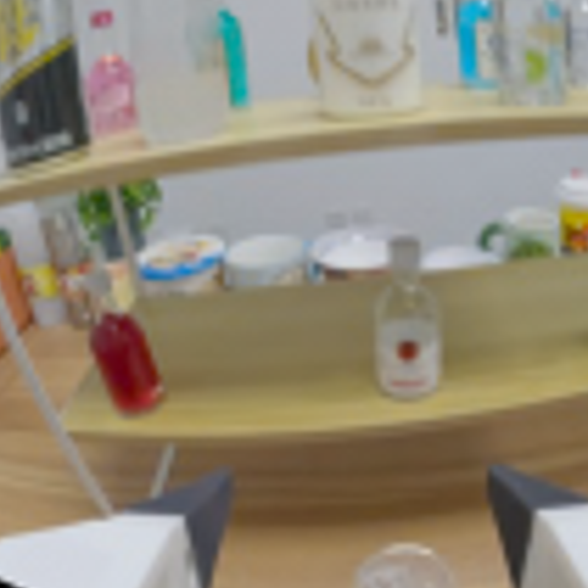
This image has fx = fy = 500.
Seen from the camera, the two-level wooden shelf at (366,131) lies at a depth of 8 inches.
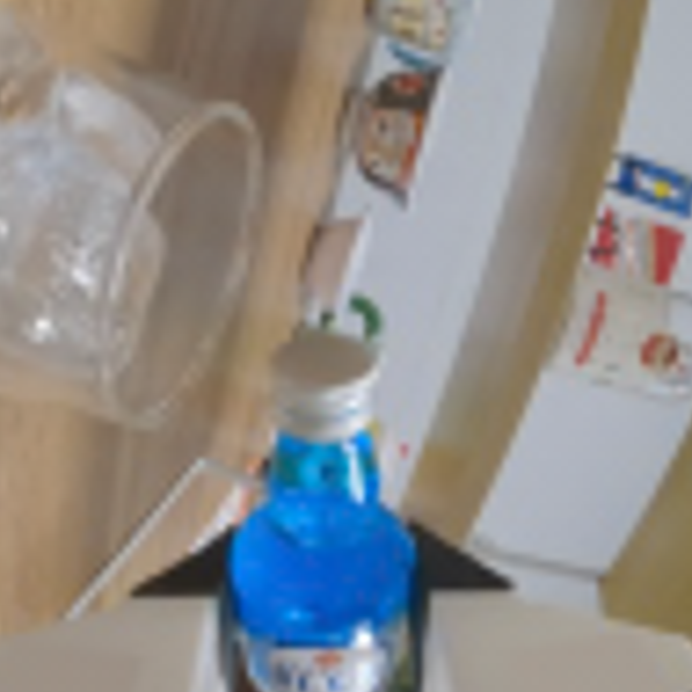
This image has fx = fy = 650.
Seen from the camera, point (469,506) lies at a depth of 8 inches.
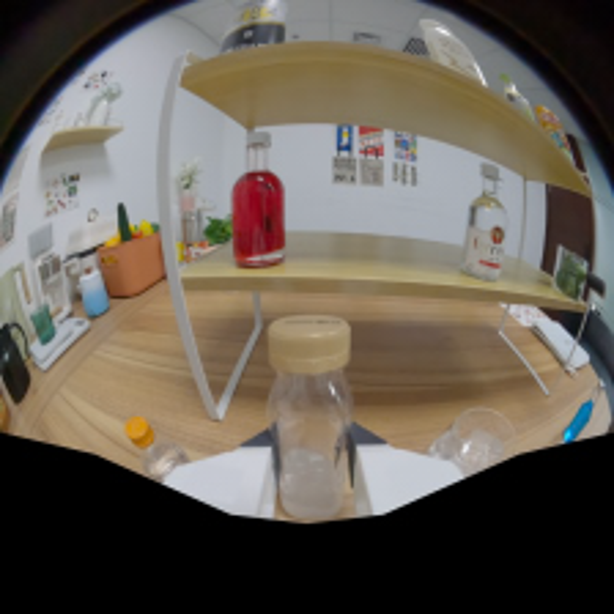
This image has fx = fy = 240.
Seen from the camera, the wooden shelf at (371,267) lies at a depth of 7 inches.
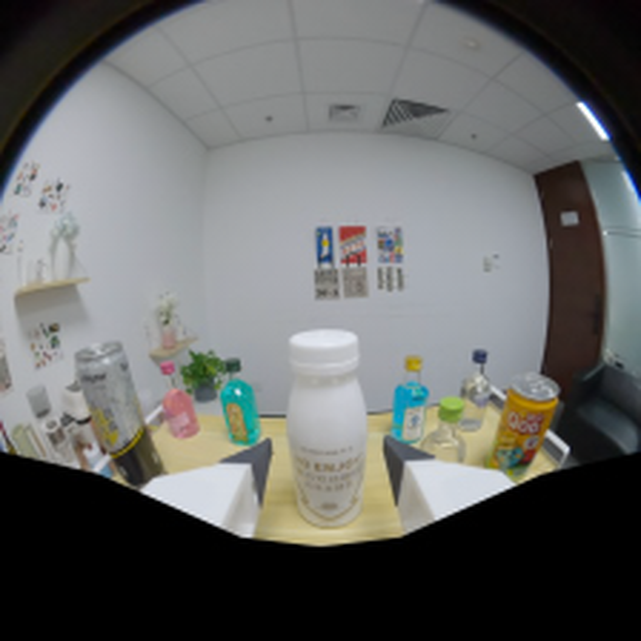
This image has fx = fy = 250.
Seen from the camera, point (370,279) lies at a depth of 76 inches.
